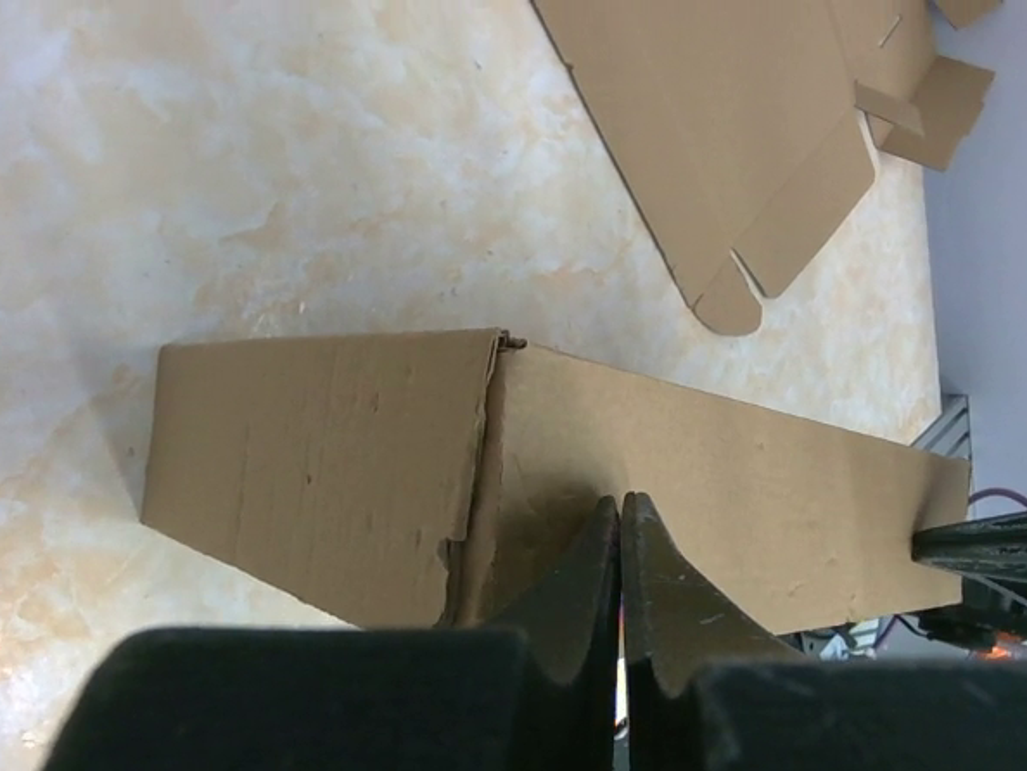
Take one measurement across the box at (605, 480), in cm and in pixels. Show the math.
Real size ~ 30.8 cm
Edge pixels: (148, 475), (967, 485)
Size in pixels = sqrt((967 - 148)**2 + (485 - 475)**2) = 819 px
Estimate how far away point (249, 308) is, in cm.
27.2
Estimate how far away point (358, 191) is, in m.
0.301
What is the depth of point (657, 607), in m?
0.089
